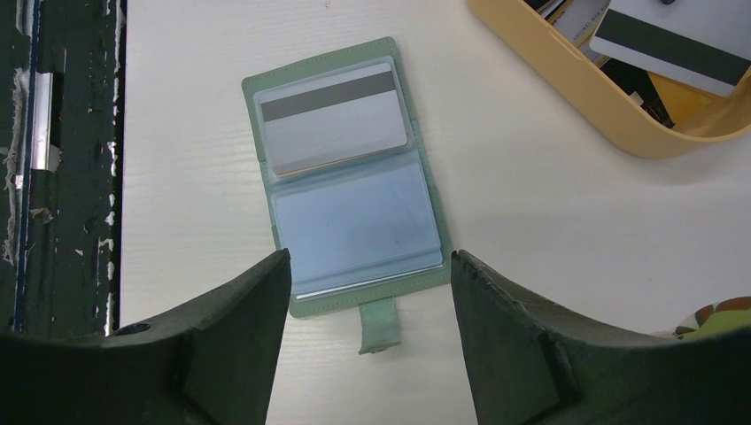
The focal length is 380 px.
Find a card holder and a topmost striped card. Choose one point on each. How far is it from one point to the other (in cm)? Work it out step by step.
Card holder: at (358, 223), depth ≈ 23.0 cm
Topmost striped card: at (681, 39), depth ≈ 20.6 cm
Offset across the image ≈ 20.3 cm
Depth offset = 23.0 - 20.6 = 2.4 cm
Total distance = √(offset across the image² + depth offset²) = √(20.3² + 2.4²) = 20.4 cm
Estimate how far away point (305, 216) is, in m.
0.233
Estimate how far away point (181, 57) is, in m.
0.261
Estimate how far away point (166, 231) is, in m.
0.246
